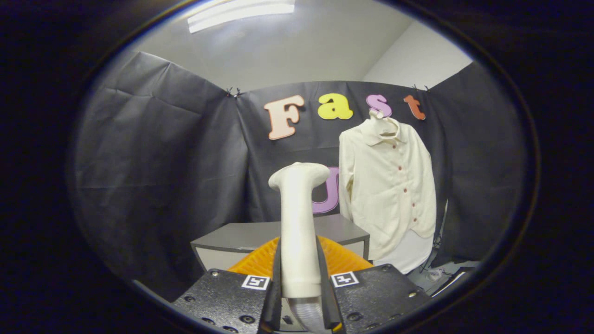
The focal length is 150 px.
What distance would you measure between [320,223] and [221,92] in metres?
1.063

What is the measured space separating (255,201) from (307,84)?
1023mm

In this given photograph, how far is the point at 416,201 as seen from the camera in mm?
486

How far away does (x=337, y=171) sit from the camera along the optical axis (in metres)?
0.837

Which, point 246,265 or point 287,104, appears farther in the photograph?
point 287,104

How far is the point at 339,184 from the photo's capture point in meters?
0.584

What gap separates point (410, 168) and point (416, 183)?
0.079m

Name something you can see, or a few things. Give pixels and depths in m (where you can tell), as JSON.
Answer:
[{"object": "cream garment steamer", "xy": [298, 218]}, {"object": "grey table", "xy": [343, 232], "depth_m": 0.395}, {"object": "orange ribbed mat", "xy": [253, 264], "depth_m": 0.089}, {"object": "cream button-up shirt", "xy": [387, 183], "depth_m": 0.499}, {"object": "floor", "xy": [441, 273]}]

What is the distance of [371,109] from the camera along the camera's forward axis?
92.9 cm

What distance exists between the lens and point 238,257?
1.058ft

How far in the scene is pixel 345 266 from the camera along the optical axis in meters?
0.085

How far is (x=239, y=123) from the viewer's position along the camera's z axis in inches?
35.55

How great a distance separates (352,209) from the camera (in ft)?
1.638

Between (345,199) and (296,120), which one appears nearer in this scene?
(345,199)

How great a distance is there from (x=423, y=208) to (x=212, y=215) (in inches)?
37.01

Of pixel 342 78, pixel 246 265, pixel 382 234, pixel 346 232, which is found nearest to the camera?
pixel 246 265

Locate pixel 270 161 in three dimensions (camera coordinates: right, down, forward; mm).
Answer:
(-176, -81, 895)

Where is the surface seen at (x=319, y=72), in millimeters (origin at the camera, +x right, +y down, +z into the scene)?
(327, -1952, 2022)
